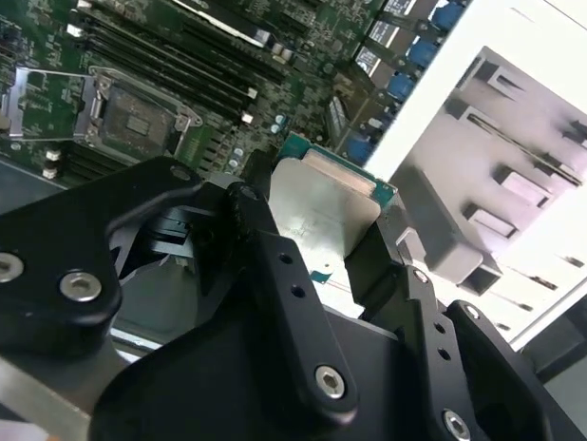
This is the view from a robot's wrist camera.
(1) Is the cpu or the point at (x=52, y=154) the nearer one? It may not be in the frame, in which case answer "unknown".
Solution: the cpu
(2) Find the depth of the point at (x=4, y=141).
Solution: around 35 centimetres
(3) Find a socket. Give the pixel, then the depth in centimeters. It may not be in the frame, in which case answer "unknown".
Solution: (x=131, y=119), 34 centimetres
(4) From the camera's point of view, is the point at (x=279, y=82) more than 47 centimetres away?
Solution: nope
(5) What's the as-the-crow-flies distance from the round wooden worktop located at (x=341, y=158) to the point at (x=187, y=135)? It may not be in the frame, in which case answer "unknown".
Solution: unknown
